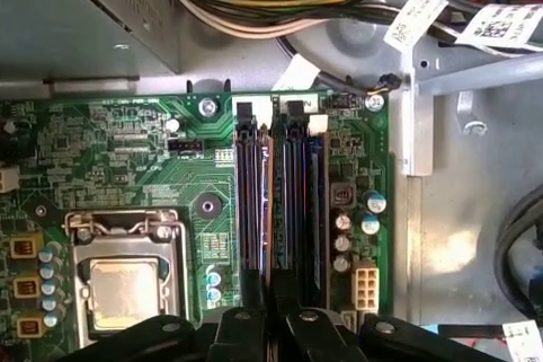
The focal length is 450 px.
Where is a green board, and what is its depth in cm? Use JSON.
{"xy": [90, 155], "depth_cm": 19.6}
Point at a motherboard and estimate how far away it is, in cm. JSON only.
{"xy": [41, 227], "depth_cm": 19.9}
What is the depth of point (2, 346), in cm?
20.4
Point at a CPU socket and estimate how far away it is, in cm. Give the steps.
Pixel: (127, 253)
Edges: (74, 280), (186, 268)
Span in the image = √((186 - 74)² + (280 - 268)²) = 113 px
Physical span ≈ 5.0 cm
Distance = focal length · physical span / span in the image = 450 · 5.0 / 113 = 19.9 cm
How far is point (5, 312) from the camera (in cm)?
20.4
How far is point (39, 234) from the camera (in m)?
0.198
